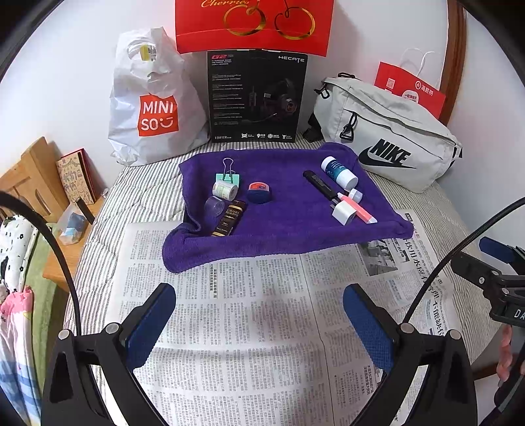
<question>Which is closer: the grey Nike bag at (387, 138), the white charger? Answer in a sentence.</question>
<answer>Out of the grey Nike bag at (387, 138) and the white charger, closest to the camera is the white charger.</answer>
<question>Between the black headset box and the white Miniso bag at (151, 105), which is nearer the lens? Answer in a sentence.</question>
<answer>Of the black headset box and the white Miniso bag at (151, 105), the one nearer the lens is the white Miniso bag.</answer>
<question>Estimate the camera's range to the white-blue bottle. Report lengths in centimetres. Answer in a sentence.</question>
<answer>The distance between the lens and the white-blue bottle is 34.8 cm.</answer>
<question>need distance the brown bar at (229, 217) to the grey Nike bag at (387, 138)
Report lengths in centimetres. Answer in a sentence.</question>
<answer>The vector from the brown bar to the grey Nike bag at (387, 138) has a length of 37.3 cm.</answer>
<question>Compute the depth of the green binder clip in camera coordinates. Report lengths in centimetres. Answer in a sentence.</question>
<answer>The green binder clip sits 34.1 cm from the camera.</answer>
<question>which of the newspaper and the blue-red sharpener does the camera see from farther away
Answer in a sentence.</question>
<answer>Of the two, the newspaper and the blue-red sharpener, the farther is the blue-red sharpener.</answer>
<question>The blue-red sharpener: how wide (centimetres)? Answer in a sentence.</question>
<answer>Width-wise, the blue-red sharpener comes in at 3.9 cm.</answer>
